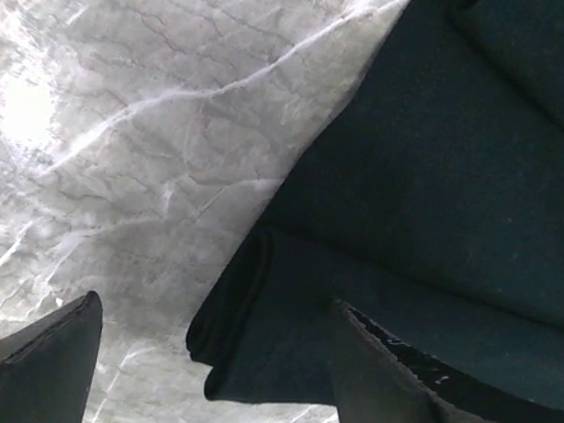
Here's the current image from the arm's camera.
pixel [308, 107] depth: 0.143 m
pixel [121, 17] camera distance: 0.124 m
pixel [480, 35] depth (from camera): 0.139 m
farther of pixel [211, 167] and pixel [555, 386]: pixel [555, 386]
